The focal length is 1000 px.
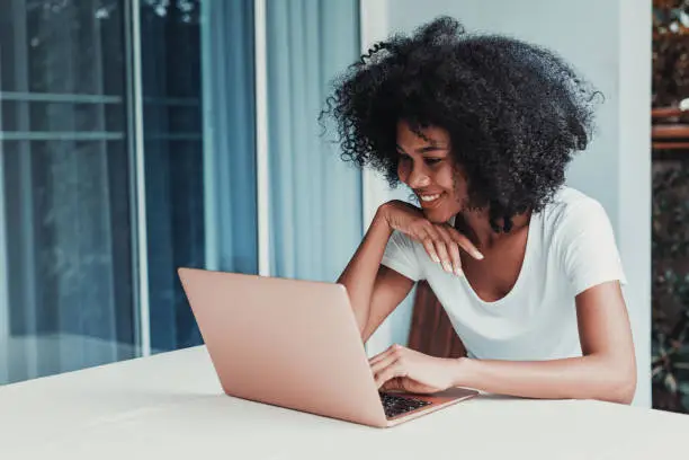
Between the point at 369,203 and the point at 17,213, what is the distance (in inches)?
59.4

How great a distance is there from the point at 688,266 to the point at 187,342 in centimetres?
162

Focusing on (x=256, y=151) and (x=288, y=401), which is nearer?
(x=288, y=401)

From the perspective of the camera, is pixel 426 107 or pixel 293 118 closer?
pixel 426 107

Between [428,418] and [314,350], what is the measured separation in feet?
0.64

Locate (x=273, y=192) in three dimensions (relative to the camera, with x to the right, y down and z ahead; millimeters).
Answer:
(-256, -135, 3580)

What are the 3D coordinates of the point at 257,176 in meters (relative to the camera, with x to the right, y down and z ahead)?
(-0.31, -0.19, 3.52)

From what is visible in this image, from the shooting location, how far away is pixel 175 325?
3254 mm

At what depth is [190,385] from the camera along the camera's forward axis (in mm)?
1798

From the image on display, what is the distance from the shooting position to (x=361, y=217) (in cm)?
391

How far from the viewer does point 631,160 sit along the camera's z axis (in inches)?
125

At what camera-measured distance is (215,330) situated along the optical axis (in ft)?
5.24

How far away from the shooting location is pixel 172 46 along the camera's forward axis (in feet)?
10.4

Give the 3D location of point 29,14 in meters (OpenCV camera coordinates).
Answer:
(-0.88, -0.60, 2.80)

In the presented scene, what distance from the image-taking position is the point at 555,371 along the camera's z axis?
5.22 feet

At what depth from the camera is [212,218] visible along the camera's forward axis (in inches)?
132

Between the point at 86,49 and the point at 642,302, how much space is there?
6.19ft

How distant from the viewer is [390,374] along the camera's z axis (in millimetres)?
1521

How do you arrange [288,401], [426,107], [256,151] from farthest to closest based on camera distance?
[256,151]
[426,107]
[288,401]

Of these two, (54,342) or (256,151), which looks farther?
(256,151)

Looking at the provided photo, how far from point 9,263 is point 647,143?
6.45ft

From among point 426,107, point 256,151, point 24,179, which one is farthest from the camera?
point 256,151

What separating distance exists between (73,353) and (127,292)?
253mm
